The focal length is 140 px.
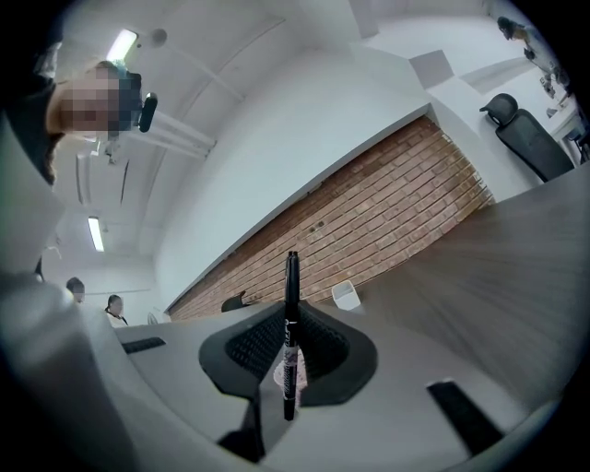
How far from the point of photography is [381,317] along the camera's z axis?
320mm

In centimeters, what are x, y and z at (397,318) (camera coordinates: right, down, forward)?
(26.0, 21.5, 27.0)

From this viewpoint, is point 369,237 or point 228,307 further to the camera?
point 228,307

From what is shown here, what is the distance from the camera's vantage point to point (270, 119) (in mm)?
1043

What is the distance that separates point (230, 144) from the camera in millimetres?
1299

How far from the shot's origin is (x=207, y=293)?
1.534 meters

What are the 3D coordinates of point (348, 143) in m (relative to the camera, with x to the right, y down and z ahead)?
(0.317, -0.536, 0.714)

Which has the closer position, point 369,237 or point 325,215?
point 369,237

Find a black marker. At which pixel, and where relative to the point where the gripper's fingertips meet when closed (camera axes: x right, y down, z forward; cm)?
(290, 331), offset (0.4, 2.6, -0.8)

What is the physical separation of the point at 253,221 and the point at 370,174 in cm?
87.2

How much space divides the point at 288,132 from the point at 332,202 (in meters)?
0.648

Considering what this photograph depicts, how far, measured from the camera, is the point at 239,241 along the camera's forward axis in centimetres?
111.7

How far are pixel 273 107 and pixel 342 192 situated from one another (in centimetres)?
107.9

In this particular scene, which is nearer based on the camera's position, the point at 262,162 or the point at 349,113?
the point at 349,113

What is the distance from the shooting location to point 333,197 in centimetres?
88.0

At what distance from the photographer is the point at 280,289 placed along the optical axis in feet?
3.337

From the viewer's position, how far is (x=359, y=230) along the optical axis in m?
0.787

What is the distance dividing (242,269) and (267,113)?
1501 mm
